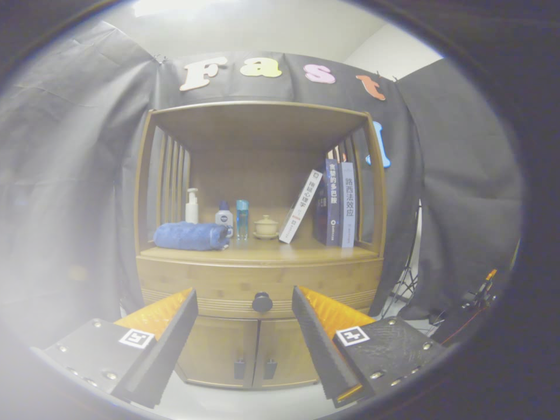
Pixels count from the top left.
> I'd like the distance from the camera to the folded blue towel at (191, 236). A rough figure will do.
0.38 m from the camera.
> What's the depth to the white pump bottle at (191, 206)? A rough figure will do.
Roughly 0.57 m from the viewpoint.
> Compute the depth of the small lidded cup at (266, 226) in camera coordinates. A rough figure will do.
Around 0.60 m.
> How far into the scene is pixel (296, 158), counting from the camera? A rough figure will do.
About 0.74 m.
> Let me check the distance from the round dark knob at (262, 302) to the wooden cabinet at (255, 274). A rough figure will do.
Approximately 0.06 m.
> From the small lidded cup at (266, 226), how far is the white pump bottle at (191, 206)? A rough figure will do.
Approximately 0.25 m.
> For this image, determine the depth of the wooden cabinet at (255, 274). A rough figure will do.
Close to 0.33 m.
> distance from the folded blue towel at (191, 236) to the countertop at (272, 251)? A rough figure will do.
The distance is about 0.19 m.
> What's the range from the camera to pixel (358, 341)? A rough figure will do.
The depth is 0.06 m.
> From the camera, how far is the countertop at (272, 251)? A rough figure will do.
Depth: 0.44 m.
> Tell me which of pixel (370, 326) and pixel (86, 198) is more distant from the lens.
Pixel (86, 198) sits farther back.
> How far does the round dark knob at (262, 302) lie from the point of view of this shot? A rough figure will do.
Somewhere near 0.29 m.
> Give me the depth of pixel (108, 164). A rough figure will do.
Roughly 0.51 m from the viewpoint.
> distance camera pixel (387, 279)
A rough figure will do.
About 0.95 m.
